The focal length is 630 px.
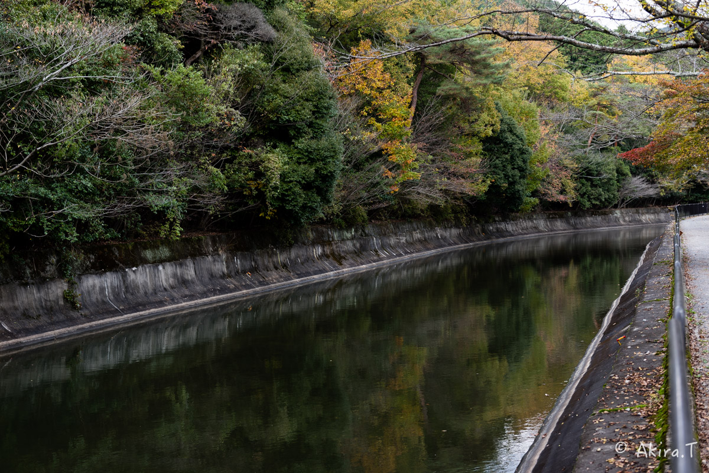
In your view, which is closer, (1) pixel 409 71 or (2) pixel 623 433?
(2) pixel 623 433

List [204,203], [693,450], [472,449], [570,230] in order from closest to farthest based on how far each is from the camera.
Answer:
[693,450] < [472,449] < [204,203] < [570,230]

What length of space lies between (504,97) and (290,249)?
28.8 m

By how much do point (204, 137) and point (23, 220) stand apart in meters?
7.13

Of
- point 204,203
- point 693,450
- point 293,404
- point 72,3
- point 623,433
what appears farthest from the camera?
point 204,203

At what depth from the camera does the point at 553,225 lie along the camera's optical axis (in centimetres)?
5988

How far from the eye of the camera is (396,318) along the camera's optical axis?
1728 cm

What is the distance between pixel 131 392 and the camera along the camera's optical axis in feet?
35.3

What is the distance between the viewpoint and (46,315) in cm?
1552

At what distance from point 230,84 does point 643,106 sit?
14204 mm

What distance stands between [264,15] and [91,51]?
11008 millimetres

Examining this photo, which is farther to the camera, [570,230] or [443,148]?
[570,230]

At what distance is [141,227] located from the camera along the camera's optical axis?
66.0ft

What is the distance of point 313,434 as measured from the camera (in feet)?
27.9

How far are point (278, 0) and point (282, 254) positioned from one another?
1043 centimetres

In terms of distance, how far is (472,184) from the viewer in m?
41.3

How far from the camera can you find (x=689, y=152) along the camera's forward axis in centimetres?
1761

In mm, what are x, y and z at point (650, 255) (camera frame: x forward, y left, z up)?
(25500, -12058, -771)

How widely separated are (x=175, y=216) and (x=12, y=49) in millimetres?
7385

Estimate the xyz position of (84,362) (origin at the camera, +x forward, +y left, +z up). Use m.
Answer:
(12.86, 5.55, -2.59)

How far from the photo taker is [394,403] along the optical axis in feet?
31.8

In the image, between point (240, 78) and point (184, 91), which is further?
point (240, 78)

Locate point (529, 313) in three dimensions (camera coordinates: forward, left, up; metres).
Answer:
(17.44, -4.87, -2.14)
